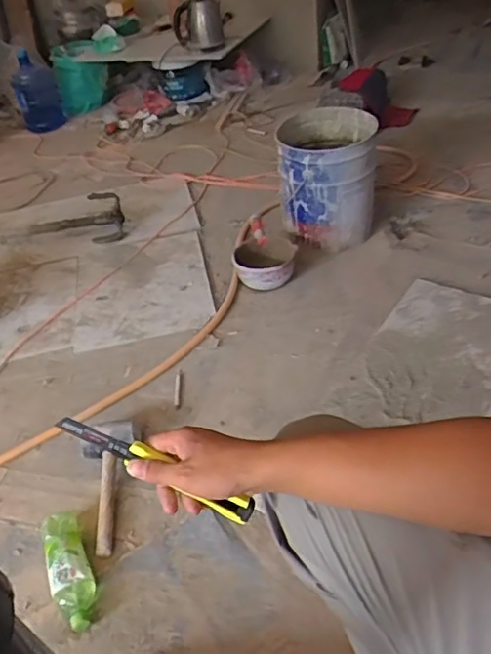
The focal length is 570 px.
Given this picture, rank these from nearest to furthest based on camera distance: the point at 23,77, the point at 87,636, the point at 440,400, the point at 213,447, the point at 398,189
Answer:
1. the point at 213,447
2. the point at 87,636
3. the point at 440,400
4. the point at 398,189
5. the point at 23,77

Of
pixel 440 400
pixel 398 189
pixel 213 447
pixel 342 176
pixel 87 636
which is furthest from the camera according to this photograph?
pixel 398 189

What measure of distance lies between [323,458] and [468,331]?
0.979 metres

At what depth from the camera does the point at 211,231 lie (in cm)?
185.7

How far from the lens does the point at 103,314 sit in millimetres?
1574

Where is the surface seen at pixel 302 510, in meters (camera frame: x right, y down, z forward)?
(0.057, 0.185, 0.584)

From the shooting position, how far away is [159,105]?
2726 millimetres

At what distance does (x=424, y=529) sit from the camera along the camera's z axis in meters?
0.522

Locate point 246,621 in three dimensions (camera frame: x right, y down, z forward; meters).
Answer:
(0.001, 0.483, 0.953)

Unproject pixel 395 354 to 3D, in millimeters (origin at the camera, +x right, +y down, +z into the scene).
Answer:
(349, 64, 1349)

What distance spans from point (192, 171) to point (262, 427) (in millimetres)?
1307

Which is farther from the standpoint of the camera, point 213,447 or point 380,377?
point 380,377

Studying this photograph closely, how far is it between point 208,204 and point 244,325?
2.053 feet

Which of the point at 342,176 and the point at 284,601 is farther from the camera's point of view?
the point at 342,176

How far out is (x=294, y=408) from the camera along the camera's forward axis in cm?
126.8

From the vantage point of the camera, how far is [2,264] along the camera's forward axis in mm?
1819

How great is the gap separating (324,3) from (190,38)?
589 mm

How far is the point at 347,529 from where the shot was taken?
553 millimetres

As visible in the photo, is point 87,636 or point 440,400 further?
point 440,400

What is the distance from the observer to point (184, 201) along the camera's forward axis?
1.991 meters

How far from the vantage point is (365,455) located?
51.7 centimetres

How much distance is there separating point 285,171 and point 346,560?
4.055 ft

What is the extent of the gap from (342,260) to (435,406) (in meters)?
0.578
